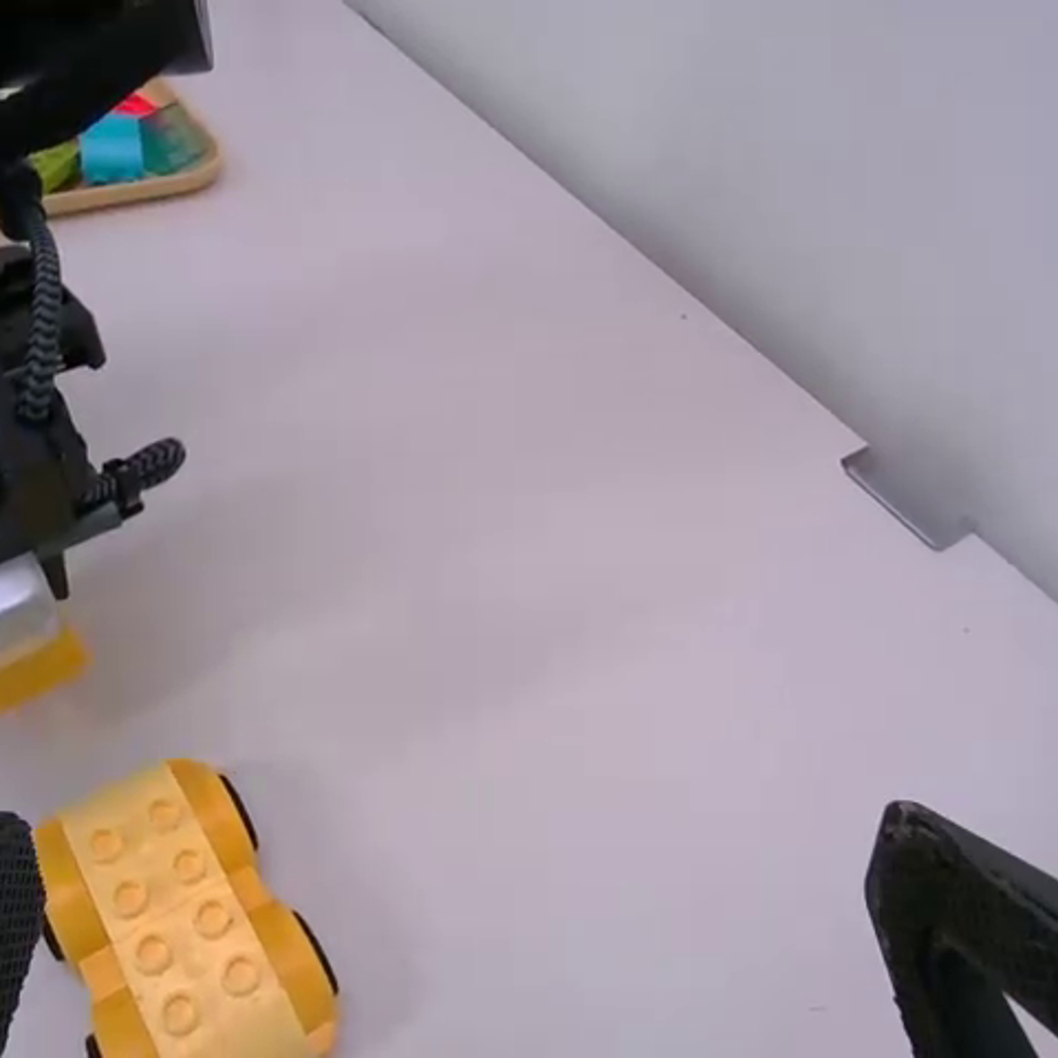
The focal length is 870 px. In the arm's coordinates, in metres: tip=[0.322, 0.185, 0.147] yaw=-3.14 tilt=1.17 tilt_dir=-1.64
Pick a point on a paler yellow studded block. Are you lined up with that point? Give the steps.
Paler yellow studded block: pixel (195, 964)
Where the gripper would land, going straight down: below the picture
Error right in the picture ≈ -0.041 m
Error up in the picture ≈ 0.024 m
Picture right, in the arm's axes = (cos(yaw), sin(yaw)) = (cos(-3.14), sin(-3.14)) = (-1.000, -0.002)
Picture up, in the arm's axes = (-sin(yaw), cos(yaw)) = (0.002, -1.000)
Move = error right × picture right + error up × picture up = -0.041 × (-1.000, -0.002) + 0.024 × (0.002, -1.000) = (0.041, -0.024) m
Goal = tip + move = (0.322, 0.185) + (0.041, -0.024) = (0.363, 0.161) m
Length of the move = √(0.041² + (-0.024)²) = 0.048 m
Lined up (within 0.02 m)? 0.048 ≥ 0.02, so no
